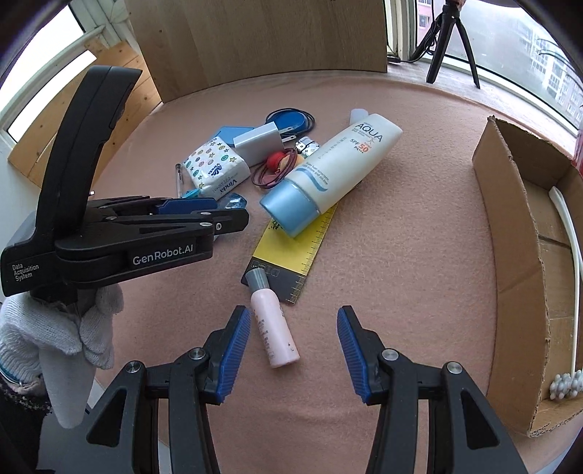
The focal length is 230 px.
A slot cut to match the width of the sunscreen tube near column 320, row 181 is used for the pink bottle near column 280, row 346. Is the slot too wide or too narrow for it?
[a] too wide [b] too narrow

a

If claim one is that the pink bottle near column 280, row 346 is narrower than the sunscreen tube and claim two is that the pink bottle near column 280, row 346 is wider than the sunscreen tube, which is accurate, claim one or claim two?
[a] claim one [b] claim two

a

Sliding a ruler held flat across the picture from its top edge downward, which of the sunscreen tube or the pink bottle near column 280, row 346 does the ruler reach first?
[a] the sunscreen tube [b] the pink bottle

a

